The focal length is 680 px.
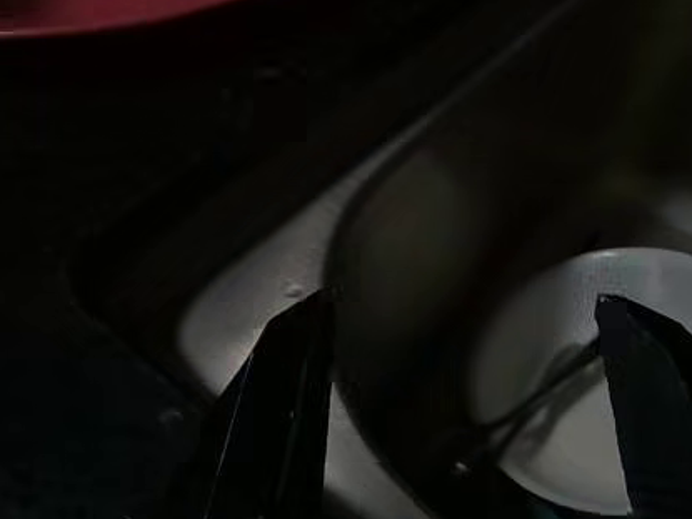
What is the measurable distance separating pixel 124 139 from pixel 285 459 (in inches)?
6.01

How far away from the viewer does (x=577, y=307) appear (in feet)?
1.265

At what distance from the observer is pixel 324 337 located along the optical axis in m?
0.099

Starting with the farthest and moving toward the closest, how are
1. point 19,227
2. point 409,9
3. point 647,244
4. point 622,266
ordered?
point 647,244 → point 622,266 → point 409,9 → point 19,227

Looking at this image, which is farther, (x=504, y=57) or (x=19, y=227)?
(x=504, y=57)

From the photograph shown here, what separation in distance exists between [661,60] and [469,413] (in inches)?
8.89

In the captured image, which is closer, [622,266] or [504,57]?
[504,57]

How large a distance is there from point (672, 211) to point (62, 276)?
397 millimetres

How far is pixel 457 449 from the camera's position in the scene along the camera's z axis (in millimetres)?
344

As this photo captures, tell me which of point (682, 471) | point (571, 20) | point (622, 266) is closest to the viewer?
point (682, 471)

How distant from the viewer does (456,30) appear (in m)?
0.263

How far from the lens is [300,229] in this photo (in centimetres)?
22.5

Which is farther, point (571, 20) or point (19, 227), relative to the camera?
point (571, 20)

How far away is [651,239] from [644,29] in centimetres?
15.2

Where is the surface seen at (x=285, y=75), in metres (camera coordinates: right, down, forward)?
(-0.020, -0.062, 0.225)

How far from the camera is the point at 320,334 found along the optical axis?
9.8 cm

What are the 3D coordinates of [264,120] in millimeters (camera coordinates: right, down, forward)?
(-25, -44, 211)

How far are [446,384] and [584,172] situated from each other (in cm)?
17.0

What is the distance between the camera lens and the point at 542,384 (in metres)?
0.364

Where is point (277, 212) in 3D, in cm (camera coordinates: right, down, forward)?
(-2.2, -1.6, 22.3)

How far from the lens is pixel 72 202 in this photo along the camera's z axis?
18.9cm

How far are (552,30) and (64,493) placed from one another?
0.905 feet

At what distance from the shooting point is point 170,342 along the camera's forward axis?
196 millimetres
